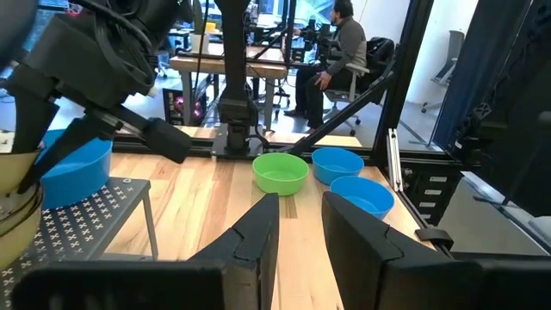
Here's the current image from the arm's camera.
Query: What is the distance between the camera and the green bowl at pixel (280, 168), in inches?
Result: Maybe 25 in.
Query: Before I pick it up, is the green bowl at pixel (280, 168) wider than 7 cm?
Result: yes
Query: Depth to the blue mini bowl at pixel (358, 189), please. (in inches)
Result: Close to 22 in.
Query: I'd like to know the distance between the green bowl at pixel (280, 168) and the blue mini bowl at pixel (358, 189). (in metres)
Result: Straight line: 0.18 m.
